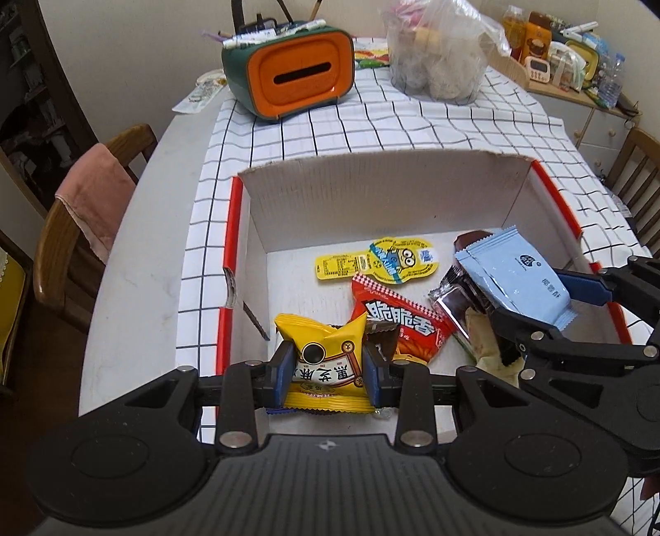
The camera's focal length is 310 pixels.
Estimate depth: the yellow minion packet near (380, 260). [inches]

Approximately 11.5 in.

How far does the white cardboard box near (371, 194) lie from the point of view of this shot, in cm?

26.9 cm from the camera.

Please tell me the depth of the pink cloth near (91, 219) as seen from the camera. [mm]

The depth is 456 mm.

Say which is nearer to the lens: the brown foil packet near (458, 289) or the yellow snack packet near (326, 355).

The yellow snack packet is closer.

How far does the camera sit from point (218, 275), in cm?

It's 30.9 cm away.

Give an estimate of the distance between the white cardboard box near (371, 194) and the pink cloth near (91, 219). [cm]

About 52.4 cm, straight-line.

